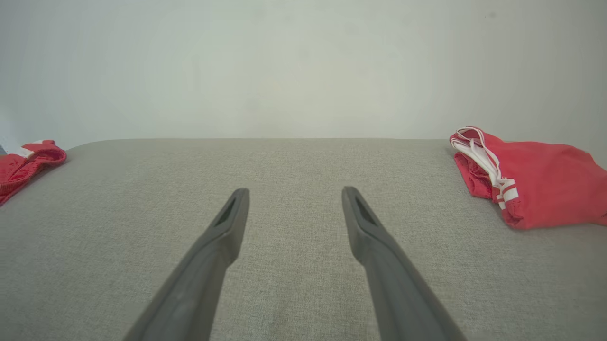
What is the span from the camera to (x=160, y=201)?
0.977ft

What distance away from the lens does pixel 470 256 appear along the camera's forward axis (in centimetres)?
20.7

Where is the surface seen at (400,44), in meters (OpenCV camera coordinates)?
(0.207, -0.311, 0.492)

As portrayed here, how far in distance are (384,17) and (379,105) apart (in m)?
0.18

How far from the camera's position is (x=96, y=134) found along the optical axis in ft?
2.46

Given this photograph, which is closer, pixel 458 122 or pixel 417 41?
pixel 417 41

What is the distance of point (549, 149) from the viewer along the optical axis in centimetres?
28.8

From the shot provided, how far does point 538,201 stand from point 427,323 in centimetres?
26.9

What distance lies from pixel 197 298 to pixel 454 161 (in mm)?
388

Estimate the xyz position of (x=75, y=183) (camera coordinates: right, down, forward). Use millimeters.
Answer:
(-367, -8, 357)

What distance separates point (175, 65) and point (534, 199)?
2.471 feet

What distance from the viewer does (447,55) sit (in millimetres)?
487

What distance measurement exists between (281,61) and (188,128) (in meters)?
0.34

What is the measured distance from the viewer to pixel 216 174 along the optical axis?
1.128ft

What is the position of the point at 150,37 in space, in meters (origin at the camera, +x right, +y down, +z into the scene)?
(-0.388, -0.381, 0.566)

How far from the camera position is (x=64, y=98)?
0.70 meters

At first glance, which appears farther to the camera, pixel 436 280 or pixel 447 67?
pixel 447 67

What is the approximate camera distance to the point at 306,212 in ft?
0.86

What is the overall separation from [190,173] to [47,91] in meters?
0.79

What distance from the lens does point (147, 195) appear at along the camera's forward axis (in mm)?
309

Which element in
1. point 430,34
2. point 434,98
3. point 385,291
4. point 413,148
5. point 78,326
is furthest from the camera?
point 434,98

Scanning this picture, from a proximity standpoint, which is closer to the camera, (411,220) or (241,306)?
(241,306)

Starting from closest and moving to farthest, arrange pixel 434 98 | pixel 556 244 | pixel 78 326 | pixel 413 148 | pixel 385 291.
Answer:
pixel 385 291
pixel 78 326
pixel 556 244
pixel 413 148
pixel 434 98
